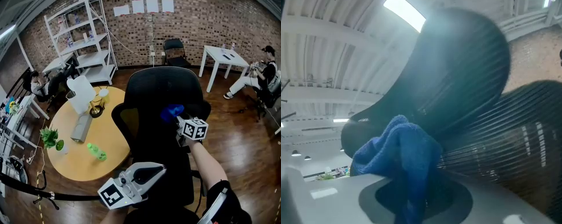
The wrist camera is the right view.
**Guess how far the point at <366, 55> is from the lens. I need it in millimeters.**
approx. 1507 mm

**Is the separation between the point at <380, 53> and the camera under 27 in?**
no

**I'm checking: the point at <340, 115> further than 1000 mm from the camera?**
yes

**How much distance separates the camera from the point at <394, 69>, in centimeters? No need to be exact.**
approx. 219 cm

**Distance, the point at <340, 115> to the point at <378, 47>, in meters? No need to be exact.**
approx. 3.11 m

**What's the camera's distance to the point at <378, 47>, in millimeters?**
approx. 1268 mm

